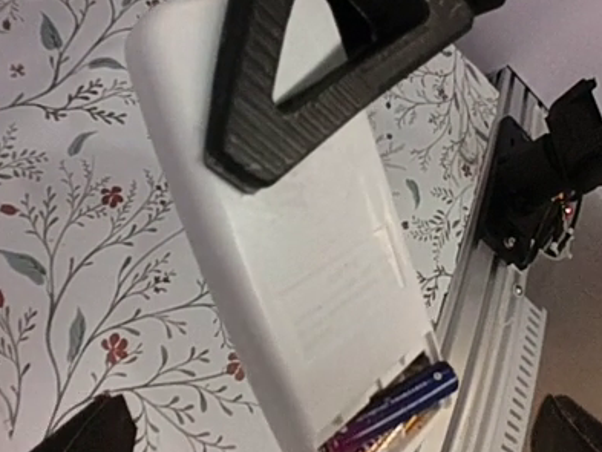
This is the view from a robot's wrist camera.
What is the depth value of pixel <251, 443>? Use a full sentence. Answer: The distance between the lens and pixel <251, 443> is 28.2 cm.
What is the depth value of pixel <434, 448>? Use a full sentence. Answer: The distance between the lens and pixel <434, 448> is 34.5 cm.
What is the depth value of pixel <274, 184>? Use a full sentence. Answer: The distance between the lens and pixel <274, 184> is 10.8 cm.
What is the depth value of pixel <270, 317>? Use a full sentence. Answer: The distance between the lens and pixel <270, 317> is 10.6 cm.
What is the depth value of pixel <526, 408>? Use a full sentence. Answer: The distance between the lens and pixel <526, 408> is 41.0 cm.
